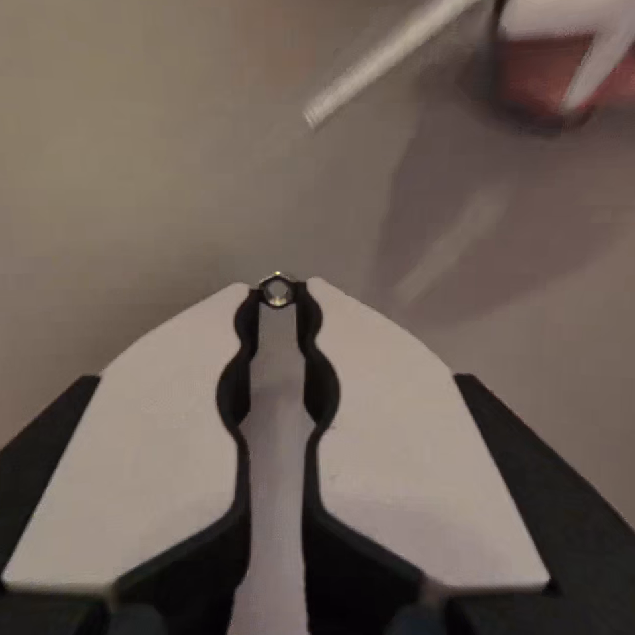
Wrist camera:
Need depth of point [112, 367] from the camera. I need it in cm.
It's roughly 9.4 cm from the lens.

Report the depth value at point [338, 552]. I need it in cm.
6.9 cm from the camera.

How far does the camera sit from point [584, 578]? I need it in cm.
I'd estimate 6.5 cm.

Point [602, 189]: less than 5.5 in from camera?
Nope.

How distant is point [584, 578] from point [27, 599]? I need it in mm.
Approximately 64 mm.

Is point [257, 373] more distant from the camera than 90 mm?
Yep.

